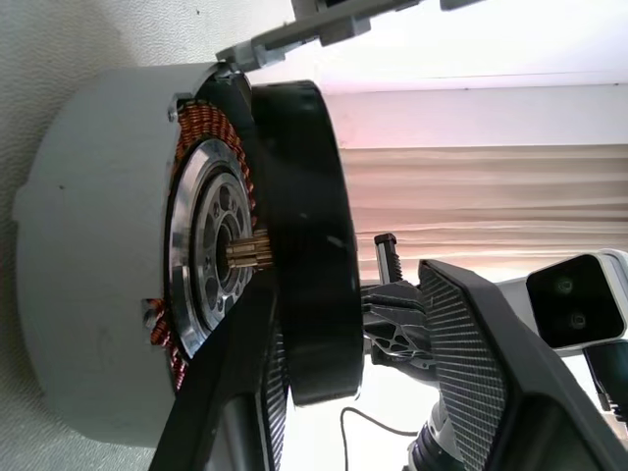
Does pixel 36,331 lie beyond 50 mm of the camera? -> Yes.
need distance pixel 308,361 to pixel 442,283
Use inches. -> Approx. 1.4 in.
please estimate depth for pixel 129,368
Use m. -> Approx. 0.074 m.
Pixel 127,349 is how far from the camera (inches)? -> Approx. 2.9 in.
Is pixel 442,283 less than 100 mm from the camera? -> Yes.
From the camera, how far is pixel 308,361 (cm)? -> Approx. 8.8 cm.
